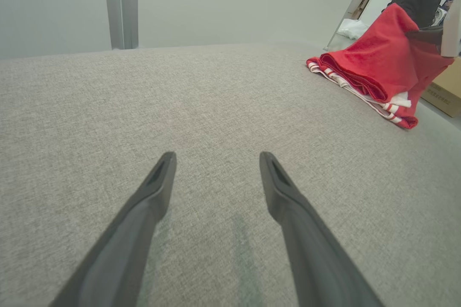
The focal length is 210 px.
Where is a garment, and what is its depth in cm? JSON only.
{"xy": [388, 65], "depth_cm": 30.9}
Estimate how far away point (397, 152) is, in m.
0.24
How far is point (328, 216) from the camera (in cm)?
15.2
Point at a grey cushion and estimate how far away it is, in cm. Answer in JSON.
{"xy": [62, 124], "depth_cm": 15.5}
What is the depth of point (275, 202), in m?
0.08
